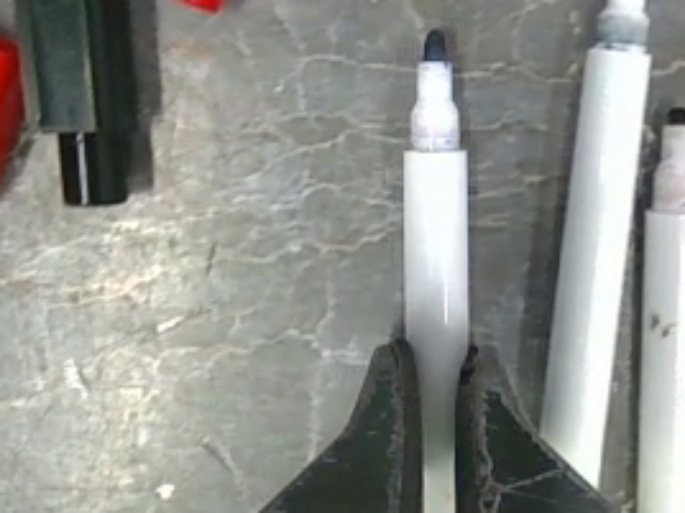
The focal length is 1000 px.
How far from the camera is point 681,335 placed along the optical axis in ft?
0.461

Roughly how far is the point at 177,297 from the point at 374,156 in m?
0.037

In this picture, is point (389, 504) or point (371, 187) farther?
point (371, 187)

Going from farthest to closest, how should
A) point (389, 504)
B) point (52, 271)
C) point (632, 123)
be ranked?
point (52, 271)
point (632, 123)
point (389, 504)

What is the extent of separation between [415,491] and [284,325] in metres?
0.063

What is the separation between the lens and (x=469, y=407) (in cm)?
11.6

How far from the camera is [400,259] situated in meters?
0.150

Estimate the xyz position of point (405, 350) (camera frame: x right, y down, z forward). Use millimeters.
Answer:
(9, 13, 140)

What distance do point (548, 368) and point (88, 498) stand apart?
7.5cm

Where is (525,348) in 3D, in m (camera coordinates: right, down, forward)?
(0.028, 0.014, 0.150)

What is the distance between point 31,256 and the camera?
156 millimetres

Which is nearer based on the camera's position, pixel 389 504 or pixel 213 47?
pixel 389 504

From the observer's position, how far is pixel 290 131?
5.83 inches

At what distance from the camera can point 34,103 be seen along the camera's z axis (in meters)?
0.138

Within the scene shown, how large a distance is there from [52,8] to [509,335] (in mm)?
79

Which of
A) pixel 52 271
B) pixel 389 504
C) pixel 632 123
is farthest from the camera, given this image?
pixel 52 271

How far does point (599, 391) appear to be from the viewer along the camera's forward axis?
0.143 metres

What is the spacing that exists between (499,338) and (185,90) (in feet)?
0.194

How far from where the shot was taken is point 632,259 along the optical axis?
0.146 meters

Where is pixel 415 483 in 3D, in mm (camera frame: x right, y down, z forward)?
(7, 22, 95)

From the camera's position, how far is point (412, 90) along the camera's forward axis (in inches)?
5.71

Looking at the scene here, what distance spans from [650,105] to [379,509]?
0.268 ft

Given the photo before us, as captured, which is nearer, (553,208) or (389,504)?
(389,504)
